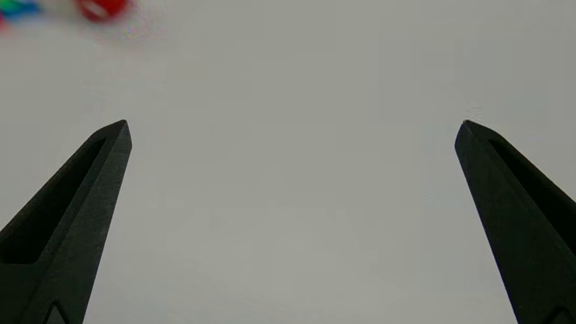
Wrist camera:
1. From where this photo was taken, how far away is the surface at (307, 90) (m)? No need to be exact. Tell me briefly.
The depth is 0.38 m.
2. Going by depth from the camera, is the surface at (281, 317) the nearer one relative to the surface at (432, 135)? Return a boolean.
true
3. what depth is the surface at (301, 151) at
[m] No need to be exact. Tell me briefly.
0.36 m.
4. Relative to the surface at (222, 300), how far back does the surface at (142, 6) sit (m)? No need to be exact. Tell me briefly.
My estimate is 0.08 m.
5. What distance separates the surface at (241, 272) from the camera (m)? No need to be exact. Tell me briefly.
0.32 m.
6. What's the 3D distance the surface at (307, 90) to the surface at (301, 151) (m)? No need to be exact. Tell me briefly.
It comes to 0.06 m.
